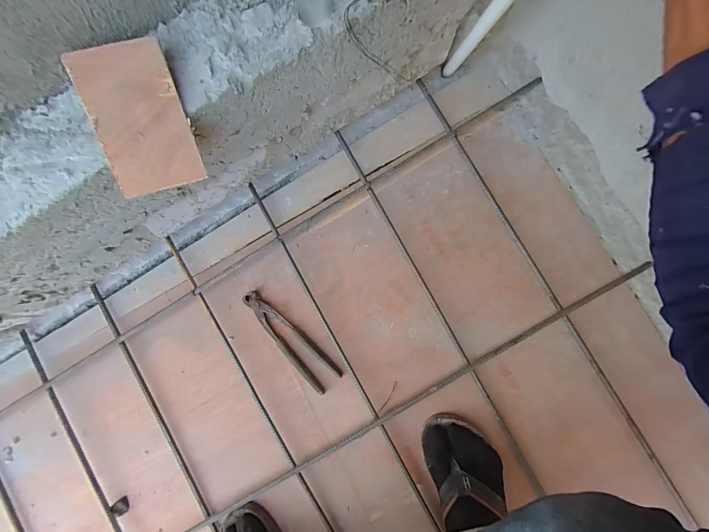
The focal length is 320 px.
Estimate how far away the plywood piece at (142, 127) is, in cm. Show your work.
Opposite edges: (107, 44), (164, 189)
Real size parallel to the image plane ≈ 15.2 cm
Apparent size = √((164 - 107)² + (189 - 44)²) = 156 px
Distance = focal length × real size / apparent size = 320 × 15.2 / 156 = 31.2 cm
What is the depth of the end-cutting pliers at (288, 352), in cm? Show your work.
Opposite edges: (255, 290), (338, 377)
Real size parallel to the image plane ≈ 21.4 cm
Apparent size = √((338 - 255)² + (377 - 290)²) = 120 px
Distance = focal length × real size / apparent size = 320 × 21.4 / 120 = 57.1 cm
